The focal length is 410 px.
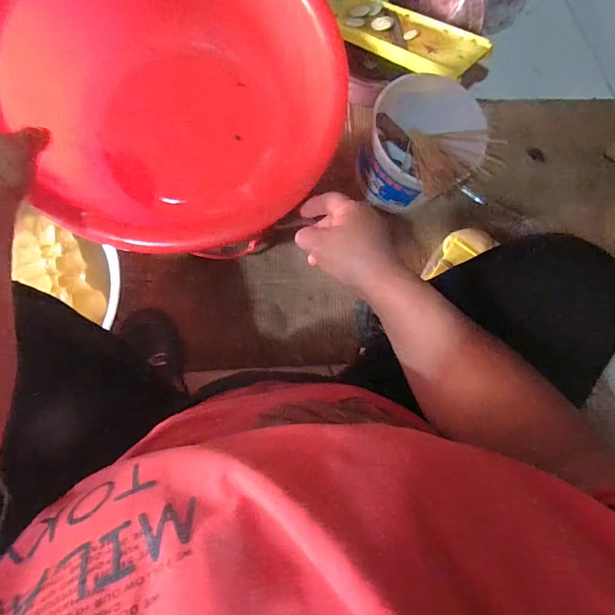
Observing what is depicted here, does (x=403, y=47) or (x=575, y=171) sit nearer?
(x=403, y=47)

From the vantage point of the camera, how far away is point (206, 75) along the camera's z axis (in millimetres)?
517

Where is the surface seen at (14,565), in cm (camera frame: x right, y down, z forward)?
(-12.7, 11.2, 17.8)

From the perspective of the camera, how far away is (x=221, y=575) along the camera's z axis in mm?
147

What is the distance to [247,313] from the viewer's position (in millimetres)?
736

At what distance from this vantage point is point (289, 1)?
468mm

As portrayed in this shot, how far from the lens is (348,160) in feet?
2.661

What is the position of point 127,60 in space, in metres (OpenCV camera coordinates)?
(-0.217, -0.298, 0.494)

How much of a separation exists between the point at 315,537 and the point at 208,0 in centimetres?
56.3

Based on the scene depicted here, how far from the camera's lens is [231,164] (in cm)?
52.9

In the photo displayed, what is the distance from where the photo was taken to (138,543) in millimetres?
163

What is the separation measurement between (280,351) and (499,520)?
573 mm

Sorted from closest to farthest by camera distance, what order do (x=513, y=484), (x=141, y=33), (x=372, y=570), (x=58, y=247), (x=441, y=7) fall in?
(x=372, y=570), (x=513, y=484), (x=141, y=33), (x=58, y=247), (x=441, y=7)

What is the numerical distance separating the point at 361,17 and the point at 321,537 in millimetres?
850

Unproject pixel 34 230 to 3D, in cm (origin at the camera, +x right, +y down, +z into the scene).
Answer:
(-42.6, -12.0, 63.8)

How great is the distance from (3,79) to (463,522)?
0.581 m

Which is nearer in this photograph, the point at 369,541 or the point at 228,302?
the point at 369,541

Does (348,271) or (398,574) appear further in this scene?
(348,271)

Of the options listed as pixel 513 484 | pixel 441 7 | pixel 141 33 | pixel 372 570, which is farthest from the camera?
pixel 441 7

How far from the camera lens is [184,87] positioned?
520 mm

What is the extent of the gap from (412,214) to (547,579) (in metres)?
0.651

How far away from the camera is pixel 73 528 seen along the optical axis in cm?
18.0
